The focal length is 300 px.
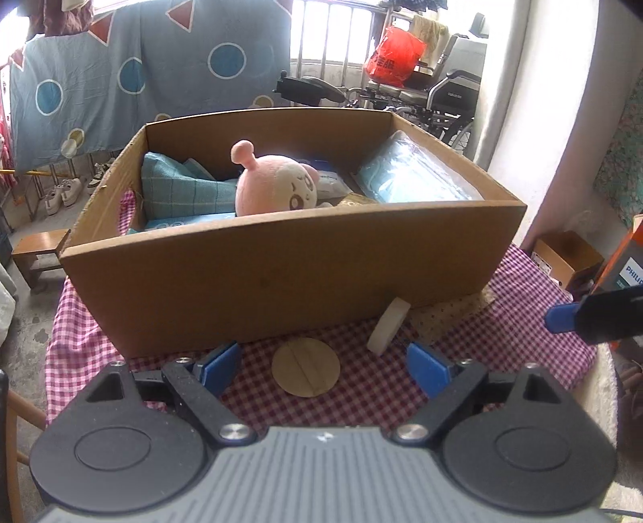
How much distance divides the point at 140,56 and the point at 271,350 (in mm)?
1695

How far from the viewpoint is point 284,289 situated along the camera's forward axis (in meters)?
0.205

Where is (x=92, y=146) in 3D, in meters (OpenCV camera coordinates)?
(-1.314, -0.720, 1.212)

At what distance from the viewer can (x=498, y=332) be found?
270 millimetres

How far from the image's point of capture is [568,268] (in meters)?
0.807

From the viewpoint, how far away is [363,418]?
0.659 ft

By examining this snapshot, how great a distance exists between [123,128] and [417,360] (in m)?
1.810

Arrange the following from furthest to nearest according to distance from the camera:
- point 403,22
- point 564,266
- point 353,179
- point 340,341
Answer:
1. point 403,22
2. point 564,266
3. point 353,179
4. point 340,341

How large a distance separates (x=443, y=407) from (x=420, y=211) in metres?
0.153

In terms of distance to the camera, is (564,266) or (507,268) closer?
(507,268)

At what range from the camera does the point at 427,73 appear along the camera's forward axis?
1394 millimetres

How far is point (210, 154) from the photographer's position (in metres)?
0.379

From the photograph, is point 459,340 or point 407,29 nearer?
point 459,340

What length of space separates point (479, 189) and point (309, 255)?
0.719 ft

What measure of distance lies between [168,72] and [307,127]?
139.9 centimetres

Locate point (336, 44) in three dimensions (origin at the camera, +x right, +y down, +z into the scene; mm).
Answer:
(79, -1402, 1446)

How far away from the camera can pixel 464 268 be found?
0.256 metres

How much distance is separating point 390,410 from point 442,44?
221.9cm

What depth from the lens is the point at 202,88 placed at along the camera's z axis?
51.51 inches

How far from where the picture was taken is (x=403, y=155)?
391 millimetres

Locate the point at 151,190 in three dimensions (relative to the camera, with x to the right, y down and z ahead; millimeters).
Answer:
(-205, -98, 305)

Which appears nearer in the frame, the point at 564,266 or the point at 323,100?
the point at 564,266

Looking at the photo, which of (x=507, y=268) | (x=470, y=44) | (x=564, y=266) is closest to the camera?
(x=507, y=268)
